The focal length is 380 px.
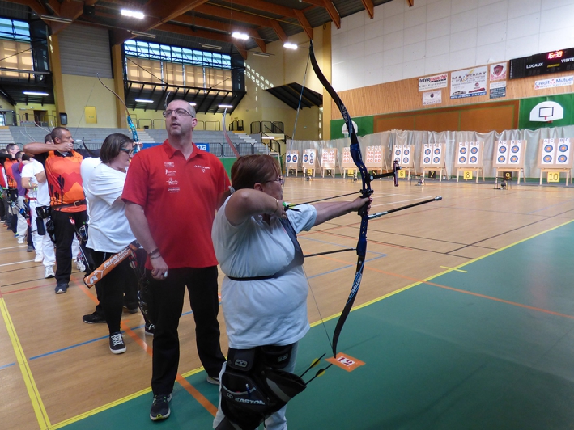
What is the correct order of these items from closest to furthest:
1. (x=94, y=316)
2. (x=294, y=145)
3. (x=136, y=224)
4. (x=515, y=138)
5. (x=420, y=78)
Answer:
1. (x=136, y=224)
2. (x=94, y=316)
3. (x=515, y=138)
4. (x=420, y=78)
5. (x=294, y=145)

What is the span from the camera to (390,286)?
328 cm

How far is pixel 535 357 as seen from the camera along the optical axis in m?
2.11

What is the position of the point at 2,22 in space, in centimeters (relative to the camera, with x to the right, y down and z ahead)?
(-1401, -949, 1820)

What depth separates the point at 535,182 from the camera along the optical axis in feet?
42.7

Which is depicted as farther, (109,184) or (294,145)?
(294,145)

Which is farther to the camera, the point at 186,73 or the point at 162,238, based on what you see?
the point at 186,73

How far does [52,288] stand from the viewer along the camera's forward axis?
11.4 feet

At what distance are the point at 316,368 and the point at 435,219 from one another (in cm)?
506

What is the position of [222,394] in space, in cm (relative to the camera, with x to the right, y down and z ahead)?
(-21, 58, 122)

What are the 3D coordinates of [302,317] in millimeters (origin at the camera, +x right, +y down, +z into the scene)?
(50, 338, 1254)

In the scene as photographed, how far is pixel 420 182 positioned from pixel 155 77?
17966 mm

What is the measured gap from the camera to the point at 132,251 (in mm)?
2053

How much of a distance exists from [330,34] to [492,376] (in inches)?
770

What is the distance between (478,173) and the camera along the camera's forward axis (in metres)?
14.3

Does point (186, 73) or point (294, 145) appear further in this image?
point (186, 73)

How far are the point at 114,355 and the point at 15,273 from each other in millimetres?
2609

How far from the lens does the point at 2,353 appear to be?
225 cm

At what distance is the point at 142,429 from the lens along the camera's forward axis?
157 centimetres

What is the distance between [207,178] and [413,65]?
54.5ft

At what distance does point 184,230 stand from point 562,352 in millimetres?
2150

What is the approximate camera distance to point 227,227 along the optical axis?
112 centimetres

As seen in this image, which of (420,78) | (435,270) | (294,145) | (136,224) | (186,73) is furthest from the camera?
(186,73)
